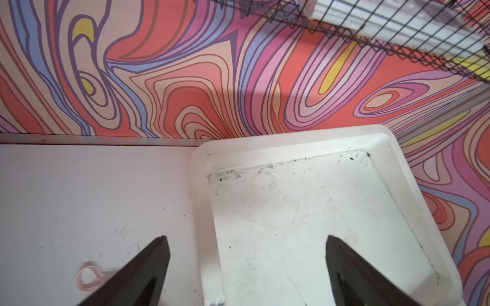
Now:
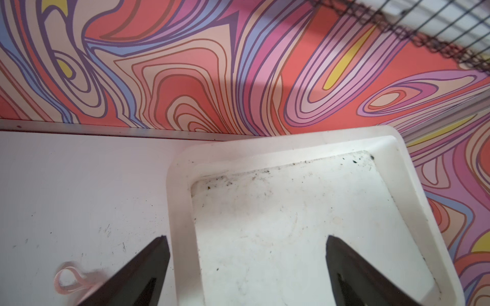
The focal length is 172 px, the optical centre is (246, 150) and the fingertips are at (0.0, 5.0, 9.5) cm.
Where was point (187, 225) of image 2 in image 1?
[206, 207]
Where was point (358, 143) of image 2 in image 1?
[353, 141]
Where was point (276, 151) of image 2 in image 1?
[278, 146]
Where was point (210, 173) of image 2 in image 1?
[222, 166]
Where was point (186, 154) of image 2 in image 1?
[202, 148]
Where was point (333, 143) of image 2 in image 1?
[328, 139]
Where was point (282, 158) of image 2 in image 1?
[284, 154]
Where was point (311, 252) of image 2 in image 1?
[312, 235]
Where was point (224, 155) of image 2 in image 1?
[234, 149]
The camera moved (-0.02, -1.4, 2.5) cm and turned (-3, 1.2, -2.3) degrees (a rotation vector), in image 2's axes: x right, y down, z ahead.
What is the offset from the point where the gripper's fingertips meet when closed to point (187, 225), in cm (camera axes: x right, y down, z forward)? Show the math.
In image 1: (206, 207)
Lens distortion: small
Without the rotation = (206, 207) rotated by (3, -1.2, 2.3) degrees = (201, 196)
Parallax in y = 196 - 225 = -29 px
Pixels from centre = 196 - 150 = 46 px
Depth = (focal length * move down - pixels from centre * move ahead) / parallax = (172 * (-1.4) - 46 * 2.5) / (-29) = (-240.8 - 115) / (-29) = -355.8 / (-29) = 12.3 cm
Right of the camera ≈ -4.2 cm
Down from the camera ≈ 5.1 cm
Offset = (right, down, depth) - fingertips = (-4.2, 5.1, 12.3) - (0.0, 5.0, 9.5) = (-4.2, 0.1, 2.8) cm
Would the fingertips close on that exact spot? no
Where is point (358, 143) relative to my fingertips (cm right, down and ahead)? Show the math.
In image 1: (353, 141)
Lens distortion: small
Without the rotation = (353, 141) rotated by (3, -1.2, 2.3) degrees = (349, 136)
Parallax in x = 349 - 358 = -9 px, too small to triangulate
Depth ≈ 20.0 cm
Right of the camera ≈ 13.2 cm
Down from the camera ≈ -0.7 cm
Offset = (right, down, depth) - fingertips = (13.2, -0.7, 20.0) - (0.0, 5.0, 9.5) = (13.2, -5.7, 10.5) cm
Would the fingertips close on that exact spot? no
